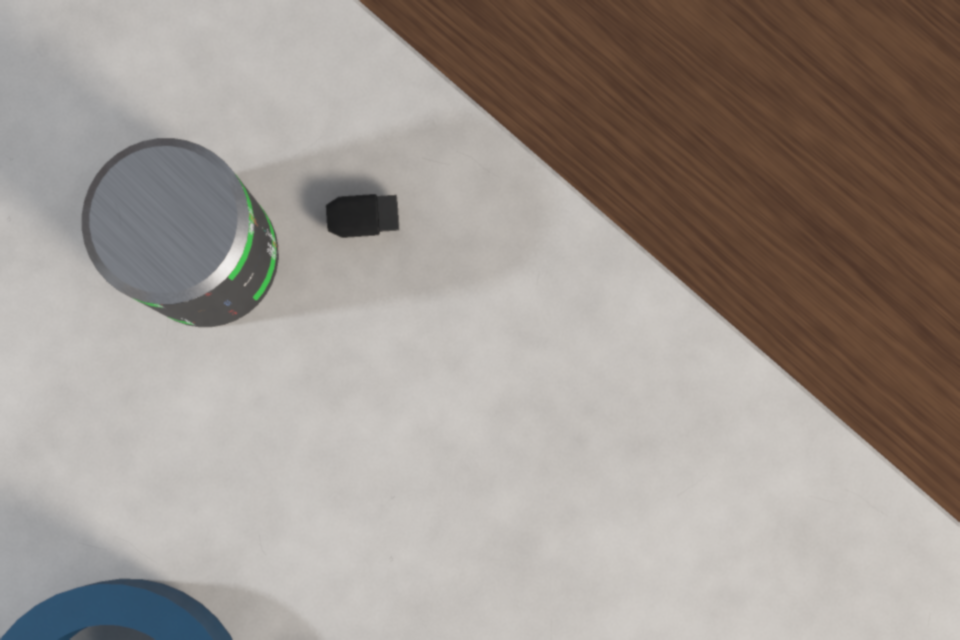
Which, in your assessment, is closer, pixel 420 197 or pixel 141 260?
pixel 141 260

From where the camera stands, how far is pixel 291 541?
0.872 metres

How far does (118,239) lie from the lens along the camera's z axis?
29.95 inches

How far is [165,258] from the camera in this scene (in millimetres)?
760

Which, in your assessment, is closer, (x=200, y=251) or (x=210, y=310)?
(x=200, y=251)

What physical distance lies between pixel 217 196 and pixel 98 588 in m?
0.182

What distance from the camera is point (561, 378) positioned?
87.8cm

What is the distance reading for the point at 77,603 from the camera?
82.2 cm

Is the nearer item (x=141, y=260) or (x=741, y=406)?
(x=141, y=260)

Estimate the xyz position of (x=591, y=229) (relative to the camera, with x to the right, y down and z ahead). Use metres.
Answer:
(0.051, -0.041, 0.884)

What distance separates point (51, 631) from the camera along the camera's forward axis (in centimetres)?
82.1

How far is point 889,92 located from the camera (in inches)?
64.48

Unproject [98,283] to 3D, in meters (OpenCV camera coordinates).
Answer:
(-0.173, -0.017, 0.882)

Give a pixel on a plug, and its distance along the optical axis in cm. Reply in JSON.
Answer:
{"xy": [362, 215], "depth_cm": 87.1}

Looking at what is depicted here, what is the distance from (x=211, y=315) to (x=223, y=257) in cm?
7.3

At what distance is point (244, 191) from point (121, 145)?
141 millimetres

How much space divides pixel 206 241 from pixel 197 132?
5.52 inches

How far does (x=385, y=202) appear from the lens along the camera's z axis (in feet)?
2.867
